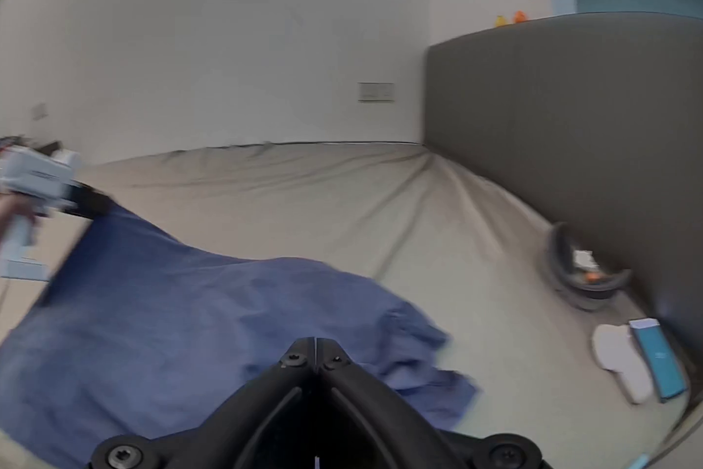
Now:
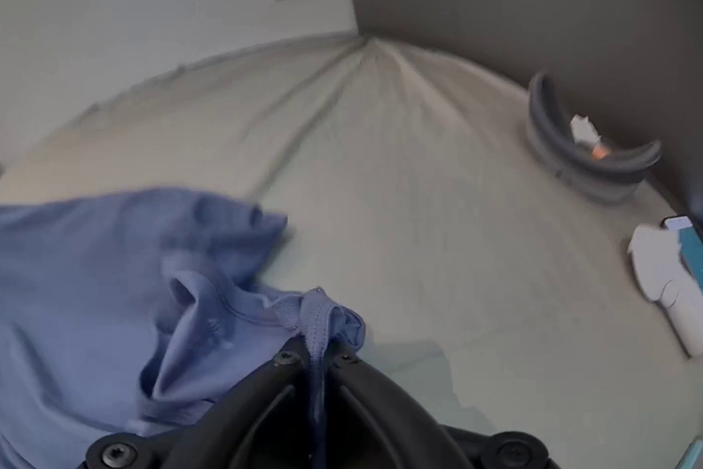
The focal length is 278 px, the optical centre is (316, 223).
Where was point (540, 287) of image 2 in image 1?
[534, 352]
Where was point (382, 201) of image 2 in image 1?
[452, 299]
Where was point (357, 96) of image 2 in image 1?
[431, 218]
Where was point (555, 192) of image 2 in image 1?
[553, 302]
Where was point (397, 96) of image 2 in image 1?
[459, 223]
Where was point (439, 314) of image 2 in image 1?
[481, 359]
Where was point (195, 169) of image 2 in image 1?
[321, 253]
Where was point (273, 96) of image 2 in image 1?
[366, 204]
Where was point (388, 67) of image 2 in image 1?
[450, 193]
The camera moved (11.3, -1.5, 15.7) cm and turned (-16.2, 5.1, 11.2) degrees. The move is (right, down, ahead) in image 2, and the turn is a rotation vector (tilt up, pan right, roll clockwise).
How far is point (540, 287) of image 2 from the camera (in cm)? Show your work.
Match in image 1: (534, 352)
Lens distortion: too large to triangulate
Depth ≈ 14.7 cm
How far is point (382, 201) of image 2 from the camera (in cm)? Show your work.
Match in image 1: (452, 299)
Lens distortion: too large to triangulate
Depth ≈ 22.8 cm
